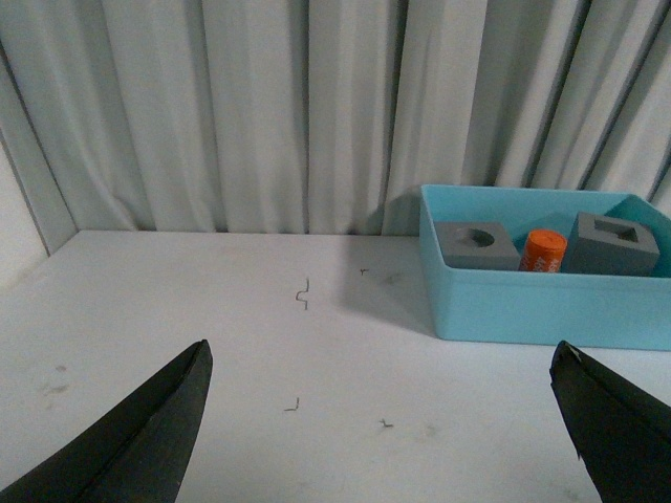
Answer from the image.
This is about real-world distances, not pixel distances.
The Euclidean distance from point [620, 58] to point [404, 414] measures 20.3 inches.
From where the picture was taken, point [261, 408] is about 15.8 inches away.
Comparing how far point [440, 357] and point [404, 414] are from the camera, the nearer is point [404, 414].
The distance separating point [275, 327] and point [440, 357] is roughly 7.7 inches.
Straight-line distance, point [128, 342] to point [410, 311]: 13.3 inches.
